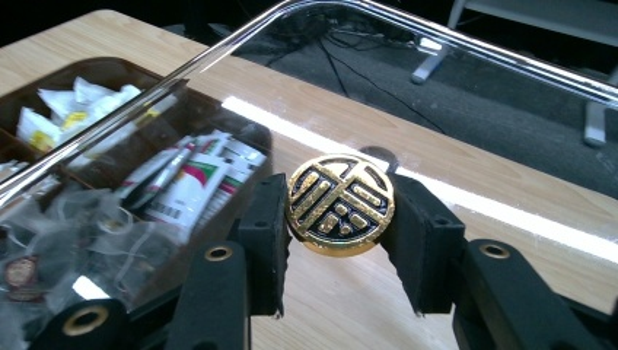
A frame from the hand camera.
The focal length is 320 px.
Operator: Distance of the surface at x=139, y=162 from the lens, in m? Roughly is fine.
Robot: The depth is 0.30 metres.
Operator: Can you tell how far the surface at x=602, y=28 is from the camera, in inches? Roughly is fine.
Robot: Its depth is about 52 inches.
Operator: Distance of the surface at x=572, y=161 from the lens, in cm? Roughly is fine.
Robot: 122 centimetres or so.
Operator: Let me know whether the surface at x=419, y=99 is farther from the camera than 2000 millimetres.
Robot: no
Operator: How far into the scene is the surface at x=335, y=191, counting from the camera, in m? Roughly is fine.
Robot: It's about 0.09 metres away.
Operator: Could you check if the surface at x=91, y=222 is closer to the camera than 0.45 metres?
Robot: yes
